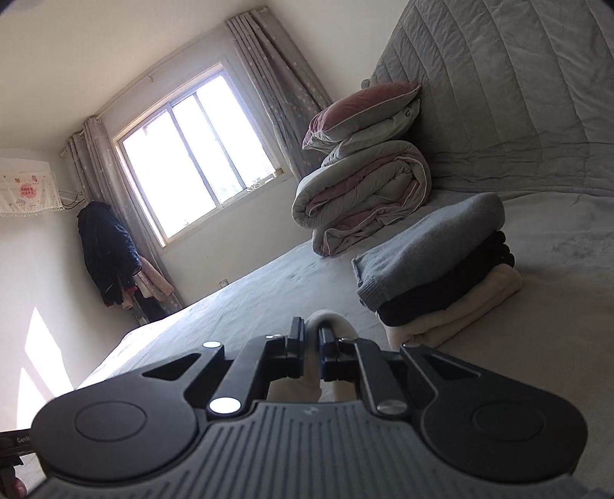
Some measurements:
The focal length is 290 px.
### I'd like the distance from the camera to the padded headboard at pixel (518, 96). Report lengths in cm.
About 43.2 centimeters.

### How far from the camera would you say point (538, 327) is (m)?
Looks like 0.228 meters.

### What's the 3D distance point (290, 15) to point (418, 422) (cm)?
It's about 270.7 centimeters.

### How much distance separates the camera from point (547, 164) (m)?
0.417 meters, roughly.

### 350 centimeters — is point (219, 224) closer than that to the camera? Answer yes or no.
yes

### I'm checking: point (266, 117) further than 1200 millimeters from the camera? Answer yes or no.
yes

